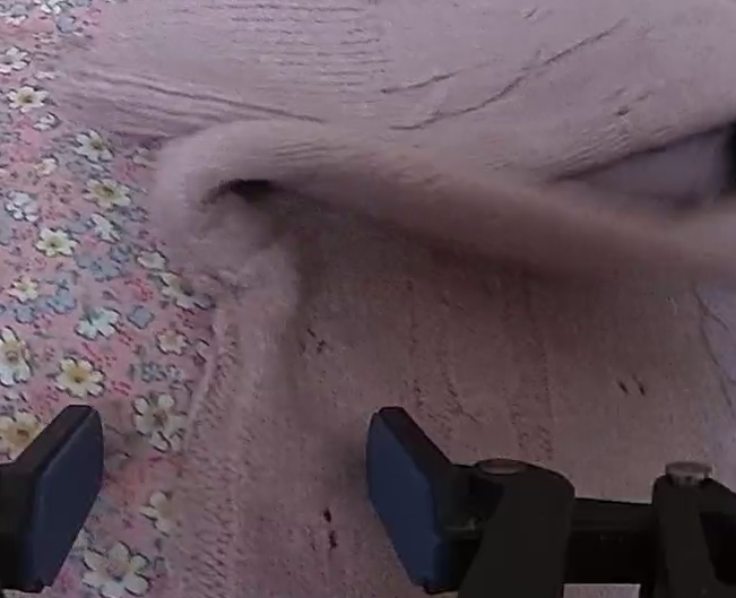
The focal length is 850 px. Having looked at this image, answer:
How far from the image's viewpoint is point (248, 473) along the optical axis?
164 millimetres

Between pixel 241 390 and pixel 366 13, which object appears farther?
pixel 366 13

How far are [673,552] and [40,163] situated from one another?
0.177m

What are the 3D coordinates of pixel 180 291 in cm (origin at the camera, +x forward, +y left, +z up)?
(18.9, 4.3, 0.2)

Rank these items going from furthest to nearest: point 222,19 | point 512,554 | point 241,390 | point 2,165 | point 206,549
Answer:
point 222,19 → point 2,165 → point 241,390 → point 206,549 → point 512,554

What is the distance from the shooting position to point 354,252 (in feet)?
0.671

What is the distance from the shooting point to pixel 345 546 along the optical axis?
161 mm

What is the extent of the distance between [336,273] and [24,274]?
0.239ft

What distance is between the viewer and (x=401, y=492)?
4.76 inches

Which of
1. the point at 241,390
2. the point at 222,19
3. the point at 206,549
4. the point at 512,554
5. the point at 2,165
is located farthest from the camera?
the point at 222,19

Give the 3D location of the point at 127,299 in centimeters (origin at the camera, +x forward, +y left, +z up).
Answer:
(18.4, 5.4, 0.0)

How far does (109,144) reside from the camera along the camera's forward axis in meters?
0.210

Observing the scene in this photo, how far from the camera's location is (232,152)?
176 millimetres

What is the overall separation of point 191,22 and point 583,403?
0.151 meters

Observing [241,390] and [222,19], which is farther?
[222,19]

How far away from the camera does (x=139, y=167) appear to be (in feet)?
0.680

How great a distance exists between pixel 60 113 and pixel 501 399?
5.39 inches

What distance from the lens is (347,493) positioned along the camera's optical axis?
16.8cm

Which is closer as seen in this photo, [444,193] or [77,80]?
[444,193]

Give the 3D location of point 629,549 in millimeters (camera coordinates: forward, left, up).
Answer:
(100, -33, -32)

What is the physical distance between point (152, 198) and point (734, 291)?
0.163 metres

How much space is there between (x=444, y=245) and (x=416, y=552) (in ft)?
0.366

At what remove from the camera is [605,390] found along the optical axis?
19.8 centimetres
